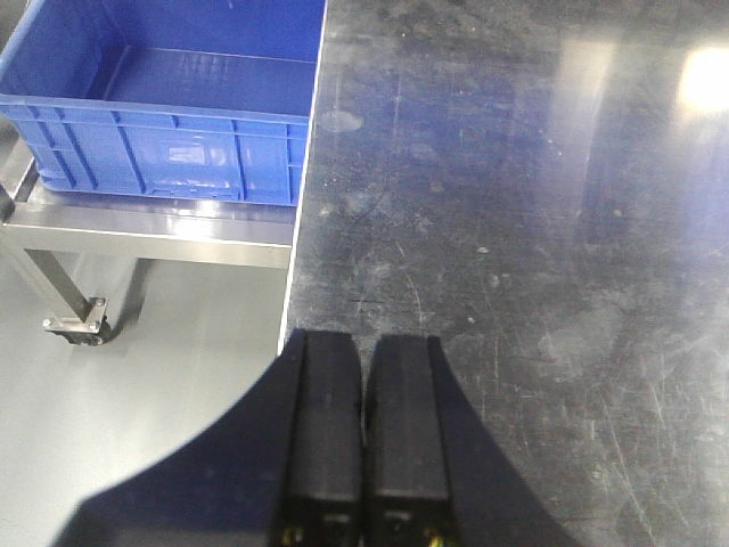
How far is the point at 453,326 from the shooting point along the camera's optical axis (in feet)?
0.856

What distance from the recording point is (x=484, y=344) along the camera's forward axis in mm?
257

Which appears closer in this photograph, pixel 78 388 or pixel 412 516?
pixel 412 516

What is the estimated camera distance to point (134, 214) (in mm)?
766

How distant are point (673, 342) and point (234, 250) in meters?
0.586

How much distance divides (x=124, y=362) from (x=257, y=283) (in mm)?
304

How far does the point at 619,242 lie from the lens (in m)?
0.295

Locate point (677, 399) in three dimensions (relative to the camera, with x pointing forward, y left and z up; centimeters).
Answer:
(24.9, -14.2, -6.7)

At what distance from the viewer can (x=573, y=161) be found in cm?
32.5

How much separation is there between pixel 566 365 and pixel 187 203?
2.086 feet

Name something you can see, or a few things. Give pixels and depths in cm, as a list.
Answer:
- open blue crate [172, 114]: 64.5 cm

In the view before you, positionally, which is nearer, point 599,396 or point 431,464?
point 431,464

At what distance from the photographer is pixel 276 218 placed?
2.578 ft

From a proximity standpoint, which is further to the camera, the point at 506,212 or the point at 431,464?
the point at 506,212

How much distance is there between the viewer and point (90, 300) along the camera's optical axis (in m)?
1.037

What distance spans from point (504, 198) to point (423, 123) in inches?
2.68

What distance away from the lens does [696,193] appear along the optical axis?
0.318 m

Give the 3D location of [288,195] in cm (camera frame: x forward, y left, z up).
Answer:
(78.6, 8.9, 7.2)
